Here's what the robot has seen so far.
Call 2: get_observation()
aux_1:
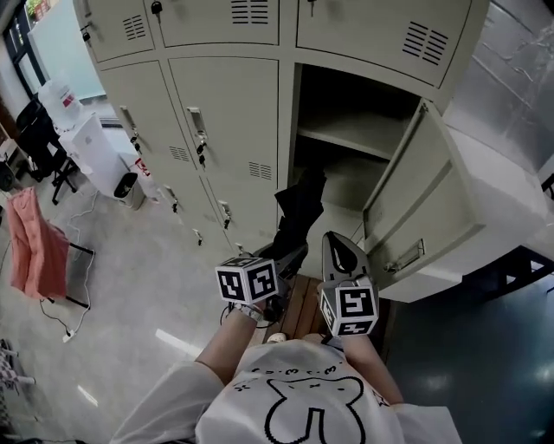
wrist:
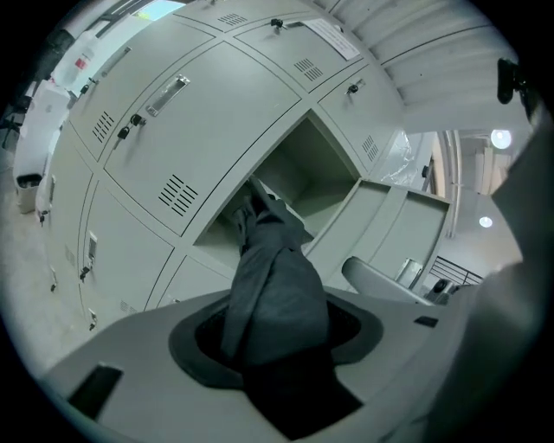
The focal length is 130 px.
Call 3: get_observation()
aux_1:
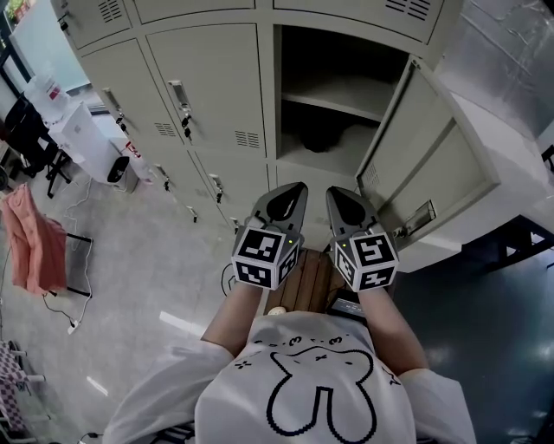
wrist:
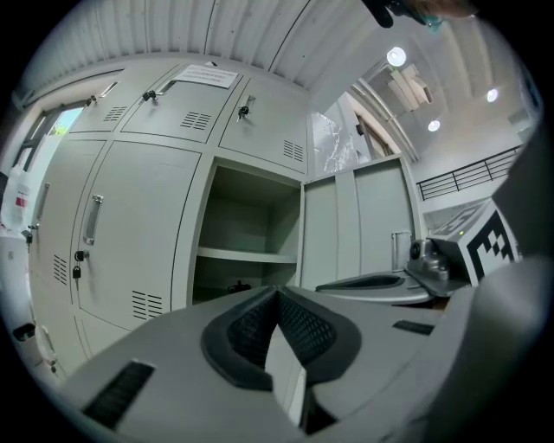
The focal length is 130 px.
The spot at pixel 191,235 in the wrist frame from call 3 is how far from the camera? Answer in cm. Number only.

22.3

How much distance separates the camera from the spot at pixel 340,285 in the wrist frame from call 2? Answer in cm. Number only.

24.8

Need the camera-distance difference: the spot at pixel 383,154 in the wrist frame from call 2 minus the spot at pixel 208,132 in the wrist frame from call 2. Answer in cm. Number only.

14.1

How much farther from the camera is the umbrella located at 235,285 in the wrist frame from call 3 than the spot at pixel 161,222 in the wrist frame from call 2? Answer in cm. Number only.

36.2

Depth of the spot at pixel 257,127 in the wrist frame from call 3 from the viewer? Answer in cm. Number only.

32.9

